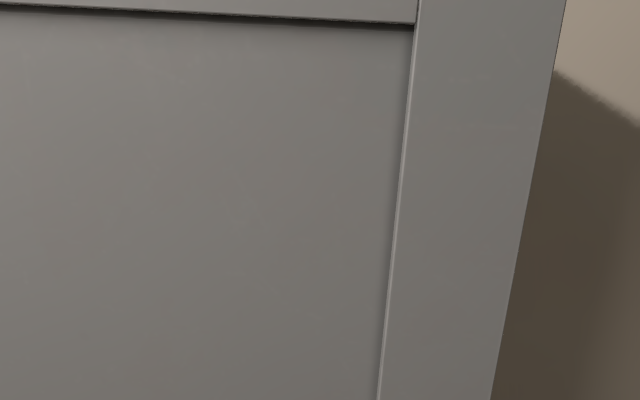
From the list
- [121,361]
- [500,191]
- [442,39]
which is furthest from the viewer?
[121,361]

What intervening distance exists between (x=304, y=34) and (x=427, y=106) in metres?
0.07

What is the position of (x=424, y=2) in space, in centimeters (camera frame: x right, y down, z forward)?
(5.0, -9.5, 23.7)

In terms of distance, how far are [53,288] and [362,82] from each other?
0.741ft

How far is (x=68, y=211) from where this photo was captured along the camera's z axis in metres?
0.29

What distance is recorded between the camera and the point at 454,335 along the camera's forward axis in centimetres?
29.2

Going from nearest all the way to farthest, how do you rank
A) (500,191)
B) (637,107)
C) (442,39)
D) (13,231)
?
(442,39) < (500,191) < (13,231) < (637,107)

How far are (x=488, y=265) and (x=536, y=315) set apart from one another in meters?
0.69

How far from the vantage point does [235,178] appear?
0.28m

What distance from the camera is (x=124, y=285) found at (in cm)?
30.2

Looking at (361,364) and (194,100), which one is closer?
(194,100)

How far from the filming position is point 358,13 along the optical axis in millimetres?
240

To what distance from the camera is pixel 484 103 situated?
250 millimetres

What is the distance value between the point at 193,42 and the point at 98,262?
0.14 meters

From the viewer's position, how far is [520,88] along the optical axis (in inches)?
9.71

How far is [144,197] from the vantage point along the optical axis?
0.28 metres

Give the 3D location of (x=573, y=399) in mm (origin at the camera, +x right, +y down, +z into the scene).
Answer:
(479, 377, 927)

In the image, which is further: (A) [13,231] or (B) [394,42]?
(A) [13,231]

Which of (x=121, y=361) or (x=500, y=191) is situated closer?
(x=500, y=191)

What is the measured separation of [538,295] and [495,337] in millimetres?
644

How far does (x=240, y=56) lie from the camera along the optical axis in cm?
25.6

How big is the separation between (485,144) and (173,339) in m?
0.22

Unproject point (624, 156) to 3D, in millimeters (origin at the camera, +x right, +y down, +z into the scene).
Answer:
(486, -69, 783)
